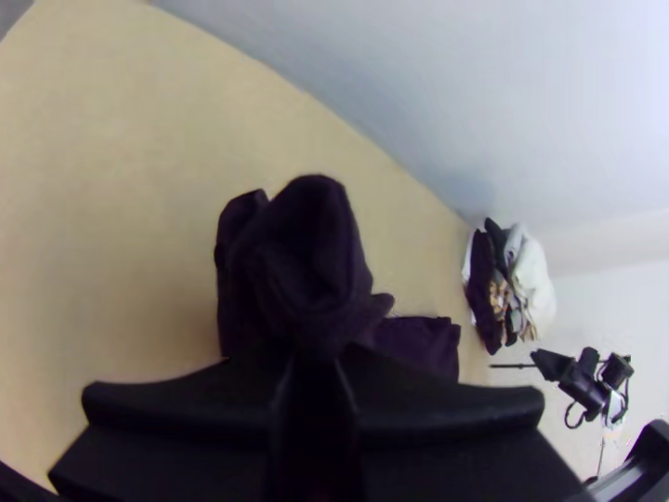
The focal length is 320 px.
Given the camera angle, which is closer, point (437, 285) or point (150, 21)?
point (150, 21)

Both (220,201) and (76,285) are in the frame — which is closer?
(76,285)

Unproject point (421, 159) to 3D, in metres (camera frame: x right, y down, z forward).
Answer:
(0.221, -0.231, 0.769)

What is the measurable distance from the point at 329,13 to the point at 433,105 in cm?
28.9

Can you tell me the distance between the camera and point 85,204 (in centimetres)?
19.0

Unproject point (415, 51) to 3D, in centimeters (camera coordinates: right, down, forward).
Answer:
(14.3, -33.7, 45.6)

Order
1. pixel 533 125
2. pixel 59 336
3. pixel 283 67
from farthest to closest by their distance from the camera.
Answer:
pixel 533 125, pixel 283 67, pixel 59 336

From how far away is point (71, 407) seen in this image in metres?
0.154

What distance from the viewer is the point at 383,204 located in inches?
20.11

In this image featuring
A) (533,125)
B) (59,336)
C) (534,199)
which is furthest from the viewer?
(534,199)

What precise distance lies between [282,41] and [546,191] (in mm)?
865

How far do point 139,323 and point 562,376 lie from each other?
643 mm

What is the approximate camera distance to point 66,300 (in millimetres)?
170

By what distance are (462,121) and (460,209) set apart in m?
0.450

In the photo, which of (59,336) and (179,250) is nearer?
(59,336)

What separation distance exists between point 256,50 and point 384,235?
0.381 m

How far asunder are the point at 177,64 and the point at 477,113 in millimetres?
575

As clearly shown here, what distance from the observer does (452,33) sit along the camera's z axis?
408mm

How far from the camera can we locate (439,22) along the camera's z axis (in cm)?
39.1

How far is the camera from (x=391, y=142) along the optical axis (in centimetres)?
71.5

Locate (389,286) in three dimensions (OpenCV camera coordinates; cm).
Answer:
(8.5, 5.5, 48.7)

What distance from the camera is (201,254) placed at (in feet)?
0.868

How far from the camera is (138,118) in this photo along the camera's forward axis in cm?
23.0
